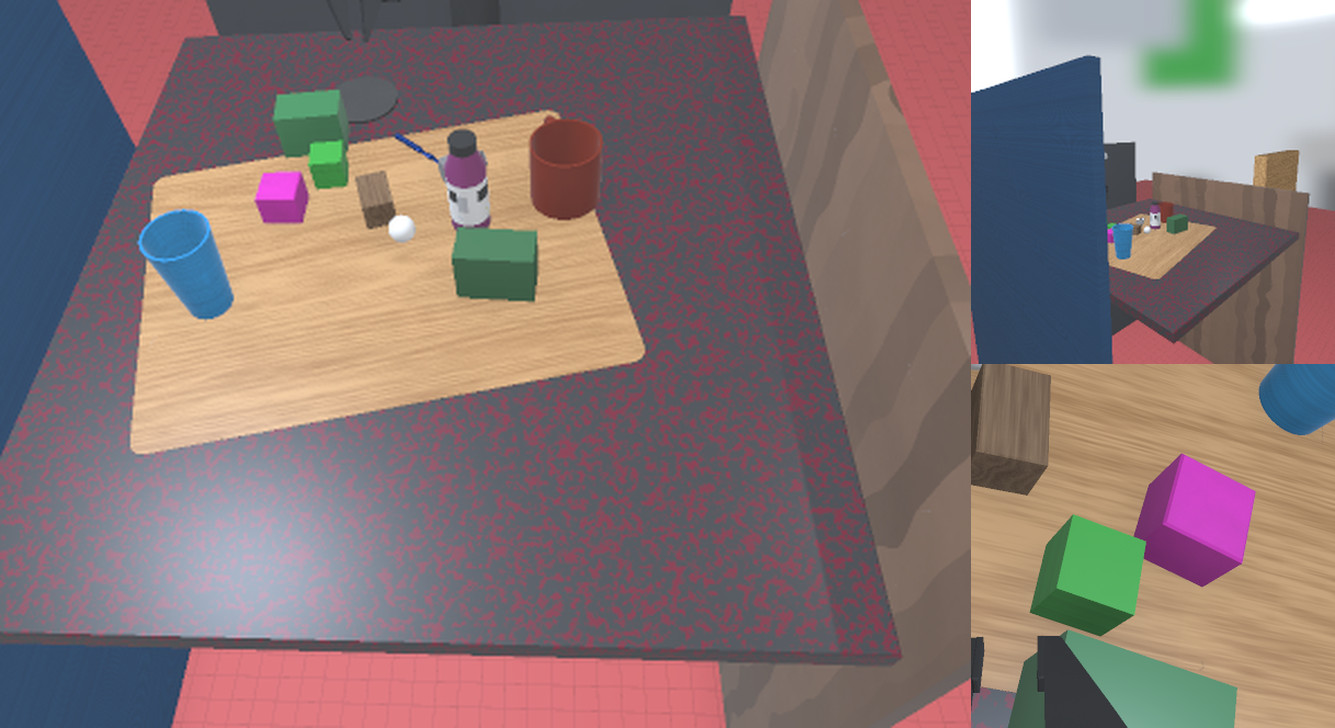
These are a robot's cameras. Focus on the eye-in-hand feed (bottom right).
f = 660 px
### From the viewpoint of this shot, is point (1145, 466) under 62 cm away? Answer yes or no.
yes

### From where this photo was taken, how far away is the block @ (1140, 698)? I need it in cm. Number only.
27

### Distance from camera to the cube @ (1088, 577): does it exceed 72 cm? Answer yes or no.
no

### For point (1330, 576) and point (1019, 533), whose distance to the camera is larger?
point (1330, 576)

### So how far away from us is point (1153, 506) in this picture? I need it in cm. Number only.
36

### Give me the depth of point (1160, 552). I need it in cm. Number only.
35

